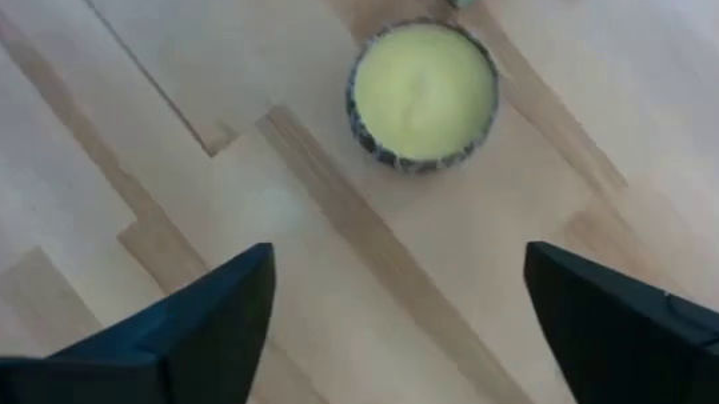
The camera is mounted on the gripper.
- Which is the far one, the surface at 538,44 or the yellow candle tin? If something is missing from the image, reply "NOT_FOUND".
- the surface at 538,44
